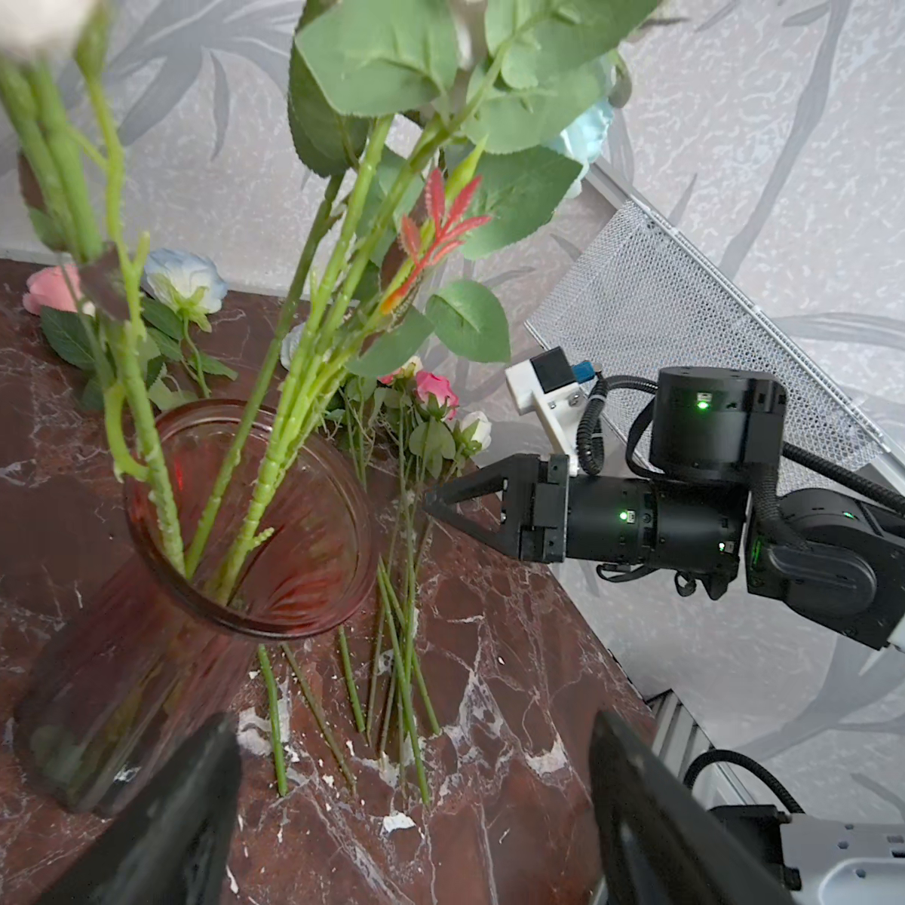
Question: Is the brown vase beyond where the jaws end up after a 30 millimetres advance along their pointing direction?
Answer: Yes.

Question: Sideways distance, fingertips to the brown vase, in mm? Use signs: + is right.
Answer: -109

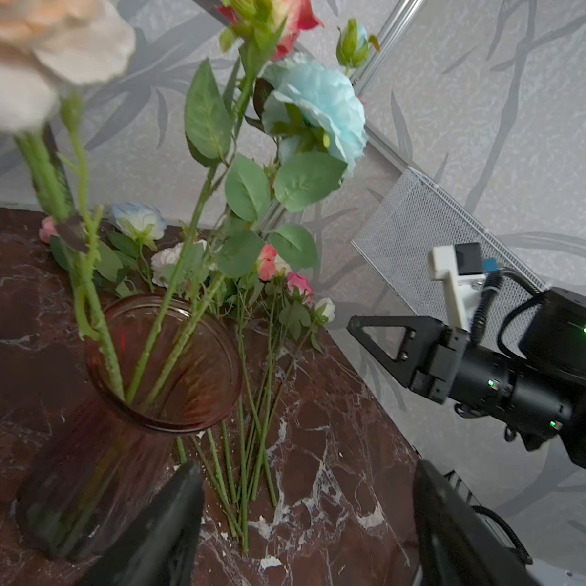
Question: Is the brown vase beyond where the jaws end up after a 58 millimetres advance along their pointing direction?
Answer: Yes.

Question: Sideways distance, fingertips to the pale blue flower at x=309, y=86, in mm? Count right as positive.
Answer: +2

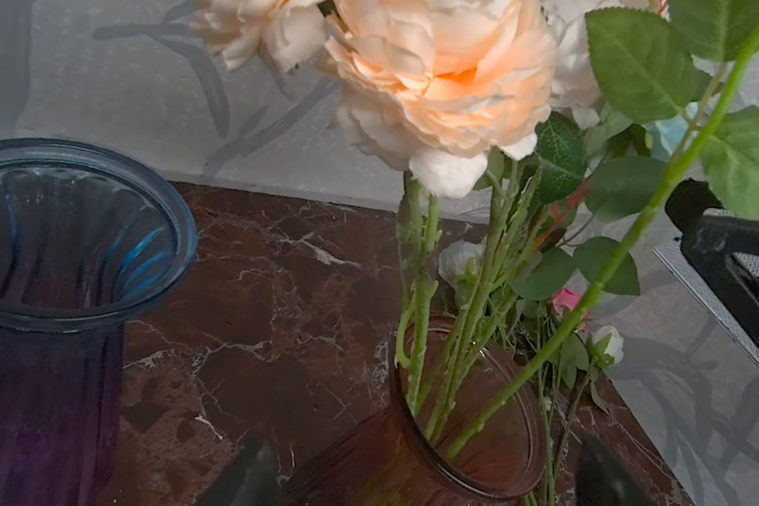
Question: Is the red vase at x=376, y=502 beyond where the jaws end up after a 140 millimetres advance along their pointing direction?
Answer: No.

Question: Sideways distance, fingertips to the red vase at x=376, y=502, in mm? Positive means right.
Answer: -26

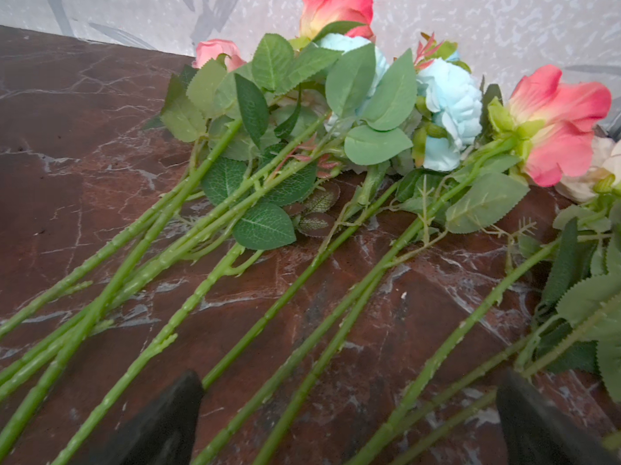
Question: Is the thin green stem at x=161, y=341 beyond where the jaws end up after a 35 millimetres advance along their pointing direction?
Answer: Yes.

Question: Sideways distance, fingertips to the thin green stem at x=161, y=341, in mm? Positive means right.
Answer: -104

